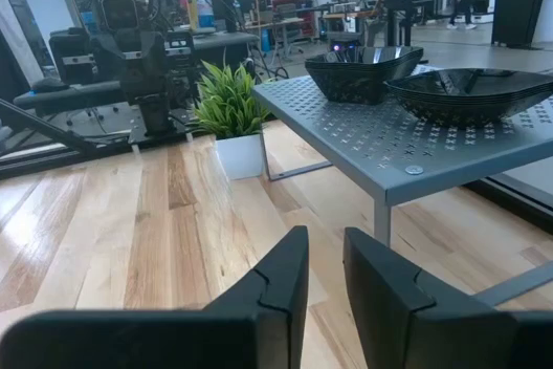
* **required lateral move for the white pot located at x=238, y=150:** left
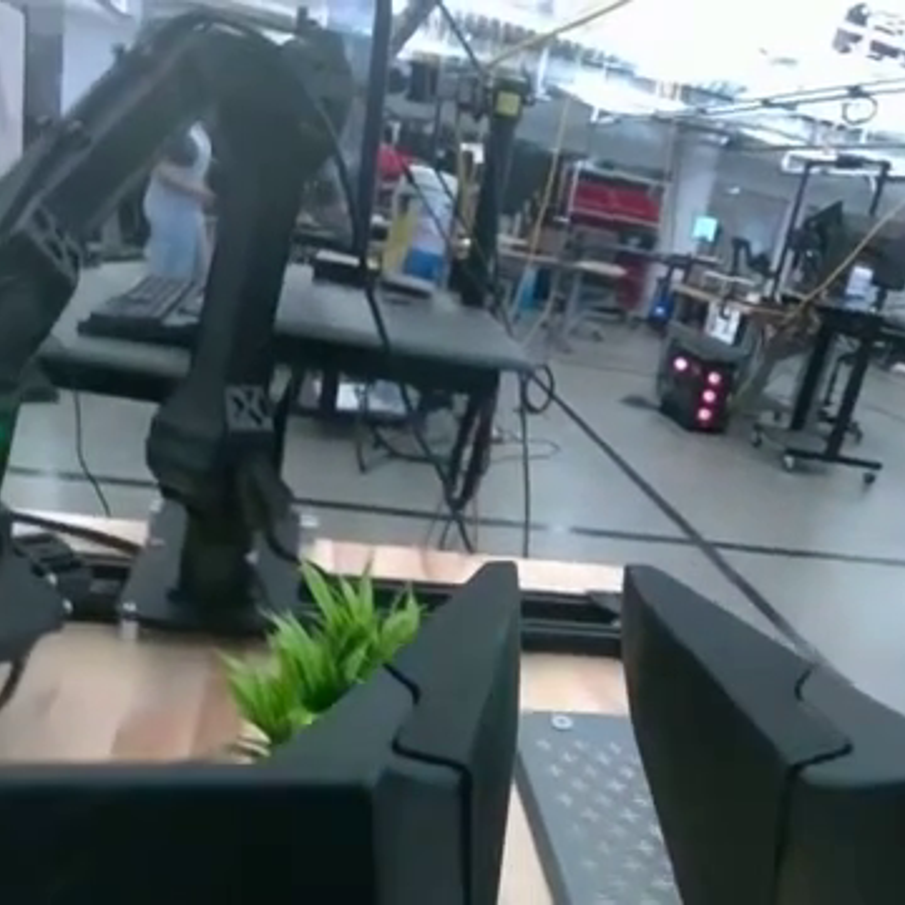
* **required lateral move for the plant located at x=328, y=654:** left
